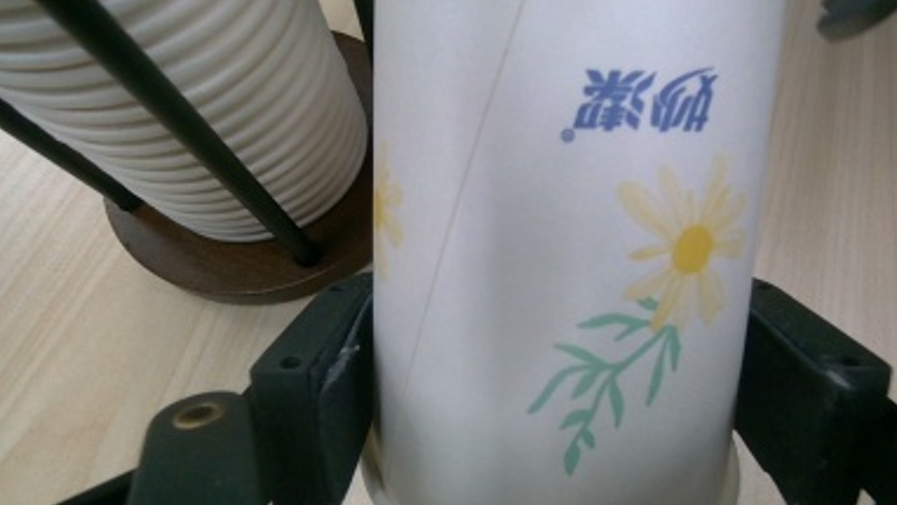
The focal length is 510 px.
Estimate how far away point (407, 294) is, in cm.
6.0
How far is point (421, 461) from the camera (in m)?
0.065
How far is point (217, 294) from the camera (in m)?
0.154
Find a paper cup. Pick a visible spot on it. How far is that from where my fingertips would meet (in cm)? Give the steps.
Where the fingertips would meet: at (539, 306), depth ≈ 11.4 cm
Paper cup: at (574, 104), depth ≈ 4.7 cm
Ahead = object depth - fingertip depth = 4.7 - 11.4 = -6.7 cm
Right of the fingertips ≈ -0.2 cm
Down from the fingertips ≈ -2.3 cm
Straight-line distance = sqrt(ahead^2 + right^2 + down^2) = sqrt((-6.7)^2 + (-0.2)^2 + (-2.3)^2) = 7.1 cm
